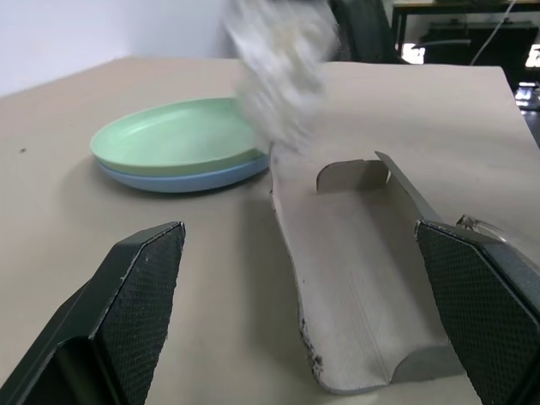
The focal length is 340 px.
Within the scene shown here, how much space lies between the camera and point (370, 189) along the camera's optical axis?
0.866 ft

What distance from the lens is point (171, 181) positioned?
252mm

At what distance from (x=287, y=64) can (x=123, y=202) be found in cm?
17.1

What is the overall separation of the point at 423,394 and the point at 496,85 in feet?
1.64

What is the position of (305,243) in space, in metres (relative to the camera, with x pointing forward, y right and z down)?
(0.218, 0.023, 0.026)

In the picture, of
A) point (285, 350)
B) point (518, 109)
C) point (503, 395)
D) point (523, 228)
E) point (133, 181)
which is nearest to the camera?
point (503, 395)

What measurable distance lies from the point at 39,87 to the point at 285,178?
0.60 meters

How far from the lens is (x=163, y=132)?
36.4 cm

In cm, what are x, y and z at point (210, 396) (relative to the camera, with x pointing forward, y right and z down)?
(14.1, -2.5, 8.3)

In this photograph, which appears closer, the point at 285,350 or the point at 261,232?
the point at 285,350

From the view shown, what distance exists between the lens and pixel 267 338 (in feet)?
0.53

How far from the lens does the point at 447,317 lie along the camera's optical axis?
8.4 centimetres

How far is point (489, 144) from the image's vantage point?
324 millimetres

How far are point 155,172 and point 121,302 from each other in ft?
0.65

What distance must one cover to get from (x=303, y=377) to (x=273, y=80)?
165mm

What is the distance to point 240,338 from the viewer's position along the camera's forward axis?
16.4cm

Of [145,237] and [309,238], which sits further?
[309,238]

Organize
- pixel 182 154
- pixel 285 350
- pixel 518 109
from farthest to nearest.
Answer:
1. pixel 518 109
2. pixel 182 154
3. pixel 285 350

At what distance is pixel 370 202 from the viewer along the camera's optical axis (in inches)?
9.90

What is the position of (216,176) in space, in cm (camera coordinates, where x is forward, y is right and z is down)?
(25.8, -4.1, -2.0)

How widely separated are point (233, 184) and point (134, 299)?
0.22m

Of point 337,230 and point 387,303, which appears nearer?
point 387,303

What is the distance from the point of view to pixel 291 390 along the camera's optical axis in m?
0.14
